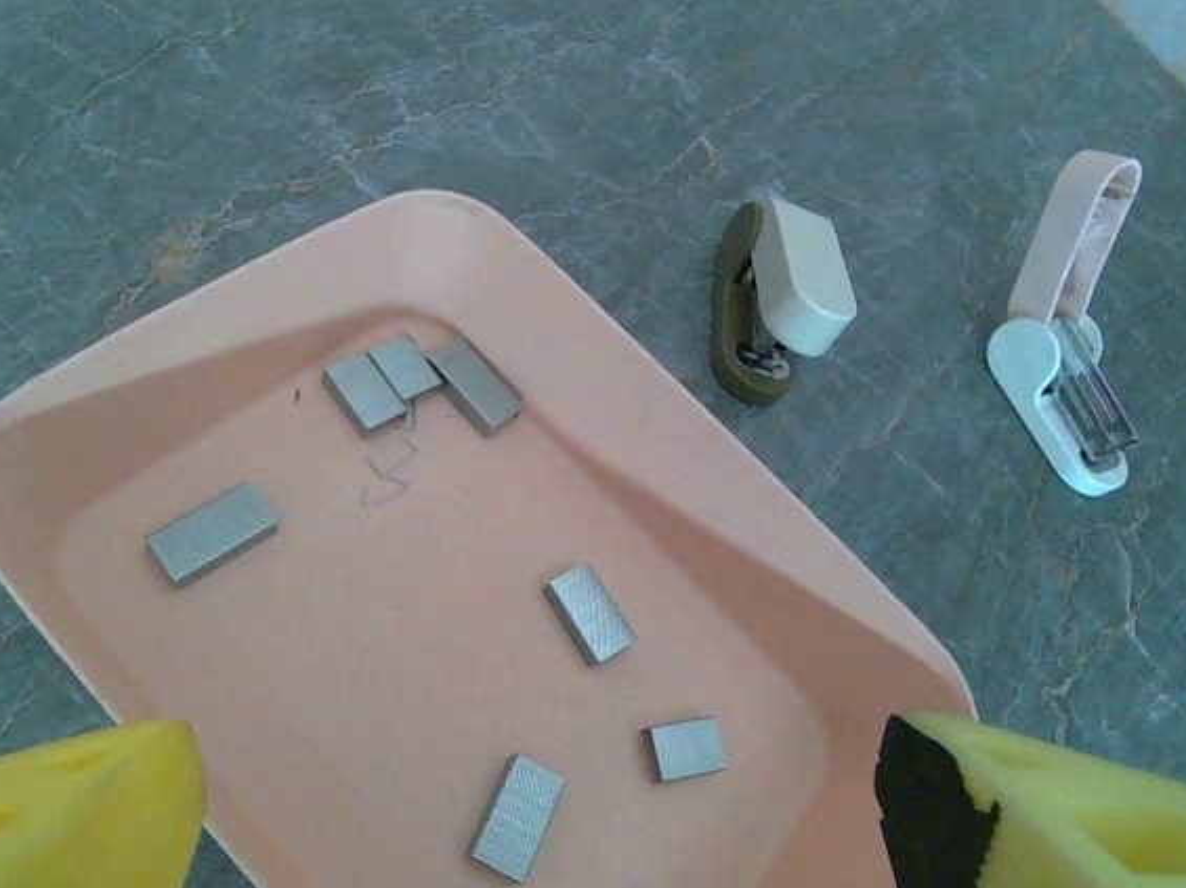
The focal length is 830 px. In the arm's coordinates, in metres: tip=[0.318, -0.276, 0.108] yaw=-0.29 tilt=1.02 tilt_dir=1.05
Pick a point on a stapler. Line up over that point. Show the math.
Stapler: at (1044, 355)
Spot straight below the gripper: (390, 835)
Gap right in the image ≈ 0.208 m
Gap up in the image ≈ 0.153 m
Image right, in the arm's axes = (cos(yaw), sin(yaw)) = (cos(-0.29), sin(-0.29)) = (0.958, -0.286)
Image up, in the arm's axes = (-sin(yaw), cos(yaw)) = (0.286, 0.958)
Move = gap right * image right + gap up * image up = 0.208 * (0.958, -0.286) + 0.153 * (0.286, 0.958) = (0.243, 0.087) m
New position = tip + move = (0.318, -0.276) + (0.243, 0.087) = (0.561, -0.189) m
Distance to move = sqrt(0.243^2 + 0.087^2) = 0.258 m
Lined up before moving (within 0.02 m)? 0.258 >= 0.02, so no
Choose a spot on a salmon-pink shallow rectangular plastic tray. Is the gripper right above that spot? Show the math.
Salmon-pink shallow rectangular plastic tray: at (357, 670)
Spot straight below the gripper: (390, 835)
Gap right in the image ≈ -0.011 m
Gap up in the image ≈ 0.032 m
Image right, in the arm's axes = (cos(yaw), sin(yaw)) = (cos(-0.29), sin(-0.29)) = (0.958, -0.286)
Image up, in the arm's axes = (-sin(yaw), cos(yaw)) = (0.286, 0.958)
Move = gap right * image right + gap up * image up = -0.011 * (0.958, -0.286) + 0.032 * (0.286, 0.958) = (-0.001, 0.034) m
New position = tip + move = (0.318, -0.276) + (-0.001, 0.034) = (0.317, -0.242) m
Distance to move = sqrt((-0.001)^2 + 0.034^2) = 0.034 m
Lined up (within 0.02 m)? 0.034 >= 0.02, so no
